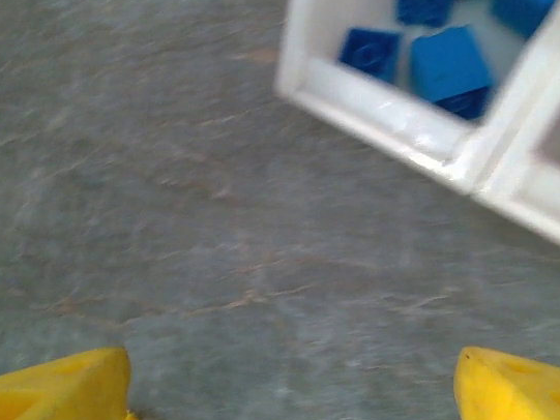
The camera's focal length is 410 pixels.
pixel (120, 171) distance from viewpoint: 28.1 cm
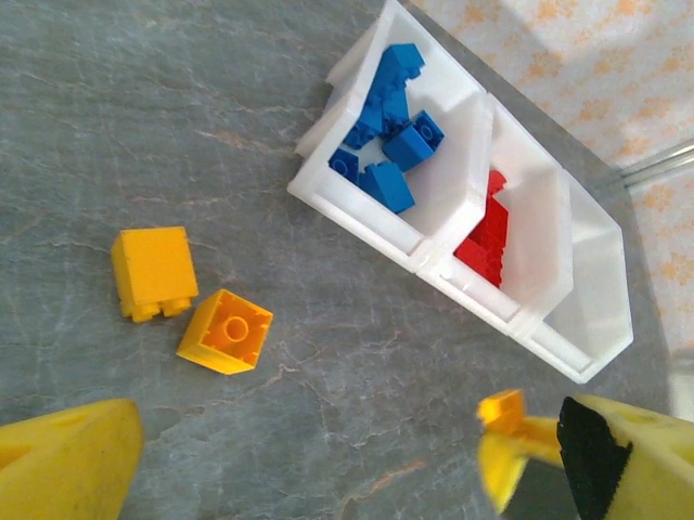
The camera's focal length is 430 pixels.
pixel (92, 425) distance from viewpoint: 7.9 cm
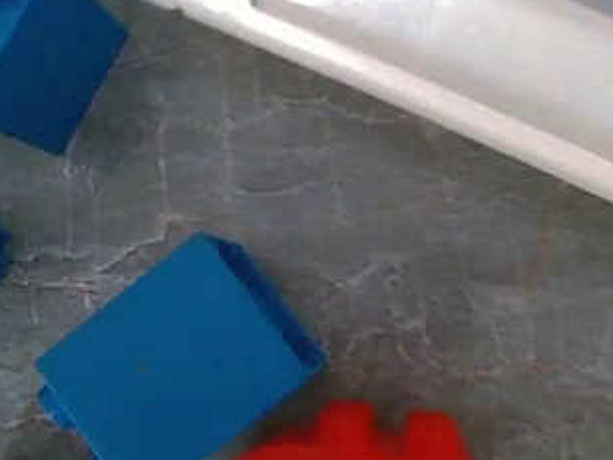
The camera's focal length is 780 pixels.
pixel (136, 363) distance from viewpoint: 13.4 cm
